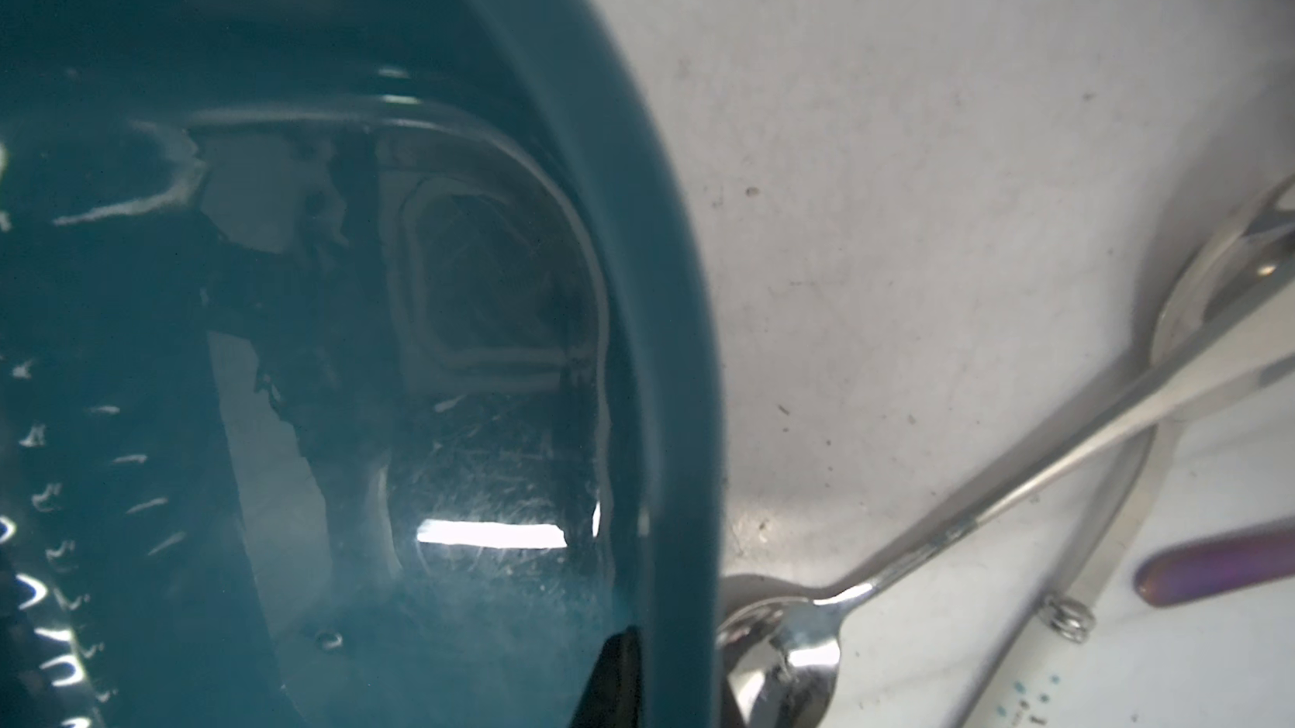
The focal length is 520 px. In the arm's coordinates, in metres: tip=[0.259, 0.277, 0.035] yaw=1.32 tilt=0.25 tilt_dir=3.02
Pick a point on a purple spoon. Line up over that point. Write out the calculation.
Purple spoon: pixel (1207, 568)
Spot straight below the gripper: (663, 588)
Offset right in the picture ≈ 0.111 m
Offset up in the picture ≈ 0.010 m
Picture right, in the arm's axes = (cos(yaw), sin(yaw)) = (cos(1.32), sin(1.32)) = (0.248, 0.969)
Picture up, in the arm's axes = (-sin(yaw), cos(yaw)) = (-0.969, 0.248)
Move = offset right * picture right + offset up * picture up = 0.111 * (0.248, 0.969) + 0.010 * (-0.969, 0.248) = (0.018, 0.110) m
New position = tip + move = (0.259, 0.277) + (0.018, 0.110) = (0.277, 0.387) m
Distance to move = sqrt(0.018^2 + 0.110^2) = 0.111 m
Already lined up (within 0.02 m)? 0.111 >= 0.02, so no
